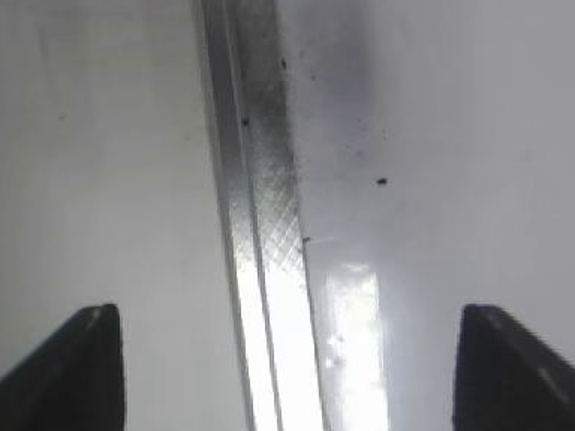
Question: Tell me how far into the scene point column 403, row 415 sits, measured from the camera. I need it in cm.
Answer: 19 centimeters

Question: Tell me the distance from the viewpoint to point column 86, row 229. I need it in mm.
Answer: 173 millimeters

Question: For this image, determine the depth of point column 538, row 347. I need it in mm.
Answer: 105 millimeters

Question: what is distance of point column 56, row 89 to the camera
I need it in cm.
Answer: 16 centimeters

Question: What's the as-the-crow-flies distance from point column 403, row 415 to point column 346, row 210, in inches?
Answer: 2 inches

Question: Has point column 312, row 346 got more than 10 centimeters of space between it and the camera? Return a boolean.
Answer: true

